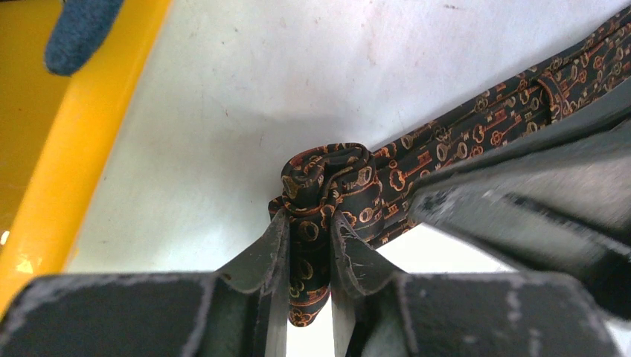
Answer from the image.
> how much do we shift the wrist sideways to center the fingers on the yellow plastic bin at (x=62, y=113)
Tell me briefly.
Roughly 90mm left for the yellow plastic bin.
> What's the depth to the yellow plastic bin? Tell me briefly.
Approximately 114mm.
